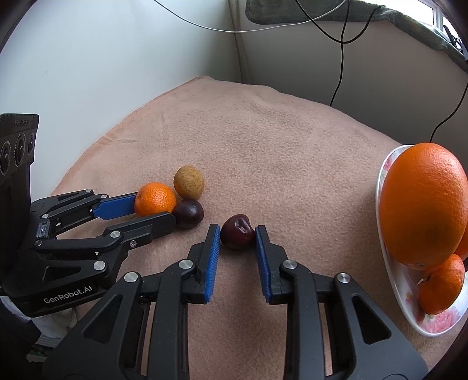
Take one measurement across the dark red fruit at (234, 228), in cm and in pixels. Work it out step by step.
True size ≈ 2.2 cm
Opposite edges: (229, 218), (243, 248)
Size in pixels = √((243 − 229)² + (248 − 218)²) = 33 px
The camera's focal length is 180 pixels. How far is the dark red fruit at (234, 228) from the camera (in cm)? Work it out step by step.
Distance from the camera = focal length × true size ÷ size in pixels = 180 × 2.2 ÷ 33 = 12.0 cm
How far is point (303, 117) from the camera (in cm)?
19.9
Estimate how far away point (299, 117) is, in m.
0.199
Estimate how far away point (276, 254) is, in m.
0.087
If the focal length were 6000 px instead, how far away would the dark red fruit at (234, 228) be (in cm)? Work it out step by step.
Distance from the camera = focal length × true size ÷ size in pixels = 6000 × 2.2 ÷ 33 = 400.0 cm
